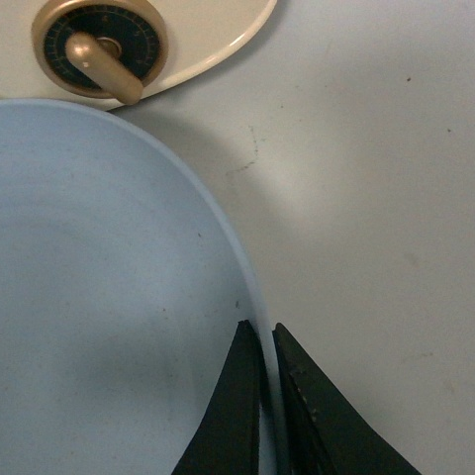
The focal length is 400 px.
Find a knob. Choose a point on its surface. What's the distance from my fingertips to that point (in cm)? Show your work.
Where the fingertips would meet: pixel (245, 330), depth: about 10.0 cm
Knob: pixel (99, 49), depth: about 11.5 cm
Ahead = object depth - fingertip depth = 11.5 - 10.0 = 1.5 cm
Right of the fingertips: about -4.2 cm
Down from the fingertips: about -7.9 cm
Straight-line distance = sqrt(ahead^2 + right^2 + down^2) = sqrt(1.5^2 + (-4.2)^2 + (-7.9)^2) = 9.1 cm
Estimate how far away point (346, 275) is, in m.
0.131
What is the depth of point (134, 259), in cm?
13.1
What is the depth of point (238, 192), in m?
0.144
